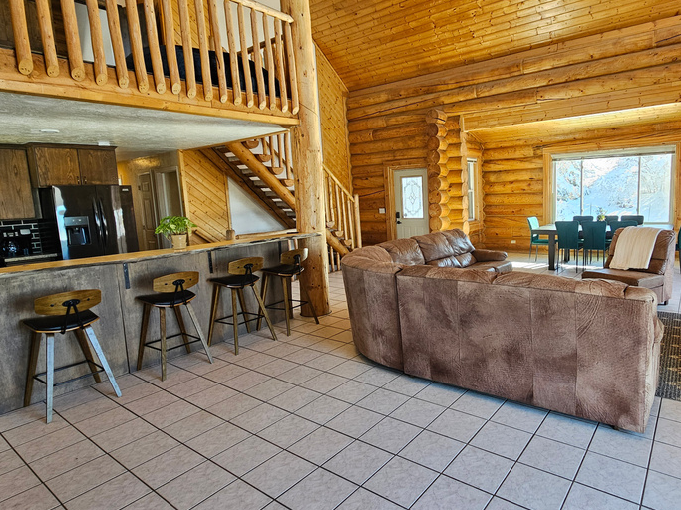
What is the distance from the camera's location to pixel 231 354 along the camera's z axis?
4.17 metres

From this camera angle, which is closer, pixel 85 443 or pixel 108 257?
pixel 85 443

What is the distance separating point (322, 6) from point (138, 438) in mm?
7146

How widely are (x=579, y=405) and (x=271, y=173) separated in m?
5.37

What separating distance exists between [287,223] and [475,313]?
241 inches

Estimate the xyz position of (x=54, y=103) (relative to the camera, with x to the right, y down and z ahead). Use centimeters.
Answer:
(-209, -115, 360)

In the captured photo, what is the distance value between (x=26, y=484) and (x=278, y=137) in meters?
5.18

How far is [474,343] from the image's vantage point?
279 centimetres

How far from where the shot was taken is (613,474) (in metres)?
1.99

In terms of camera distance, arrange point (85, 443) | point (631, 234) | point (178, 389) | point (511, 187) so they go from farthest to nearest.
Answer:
point (511, 187)
point (631, 234)
point (178, 389)
point (85, 443)

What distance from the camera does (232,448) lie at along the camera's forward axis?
8.61ft

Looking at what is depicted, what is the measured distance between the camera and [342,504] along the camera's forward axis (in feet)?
6.76

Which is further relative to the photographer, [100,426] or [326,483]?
[100,426]

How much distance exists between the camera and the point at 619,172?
7.68 m

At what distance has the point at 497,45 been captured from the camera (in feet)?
21.5

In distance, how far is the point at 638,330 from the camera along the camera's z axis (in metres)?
2.10

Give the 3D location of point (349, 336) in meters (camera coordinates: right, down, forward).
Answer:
(0.12, 0.80, 4.36)

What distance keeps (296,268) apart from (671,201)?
6972 mm

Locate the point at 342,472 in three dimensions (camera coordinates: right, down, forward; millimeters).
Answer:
(31, 1115, 2285)

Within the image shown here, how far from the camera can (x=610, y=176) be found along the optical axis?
7.83 meters

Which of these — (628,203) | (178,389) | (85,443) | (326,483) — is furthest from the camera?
(628,203)

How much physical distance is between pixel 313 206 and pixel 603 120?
586cm
